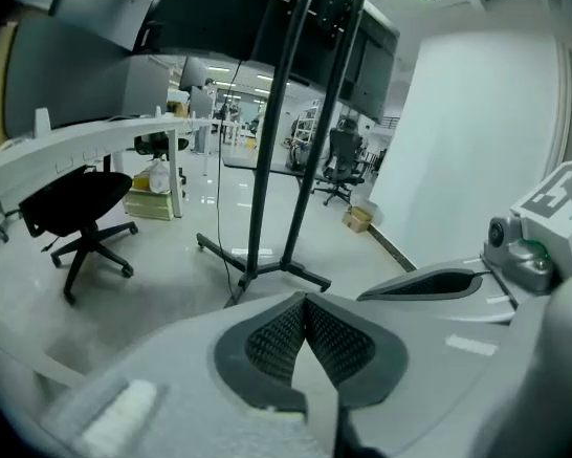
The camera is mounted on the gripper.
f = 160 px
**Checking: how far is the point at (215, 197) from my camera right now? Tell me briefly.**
I'd estimate 1.6 metres.

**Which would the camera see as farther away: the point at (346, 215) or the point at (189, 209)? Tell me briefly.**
the point at (346, 215)

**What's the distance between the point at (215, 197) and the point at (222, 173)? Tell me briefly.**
approx 0.9 metres

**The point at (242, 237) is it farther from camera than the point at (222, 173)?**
no

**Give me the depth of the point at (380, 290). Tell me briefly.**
0.1 metres, roughly.

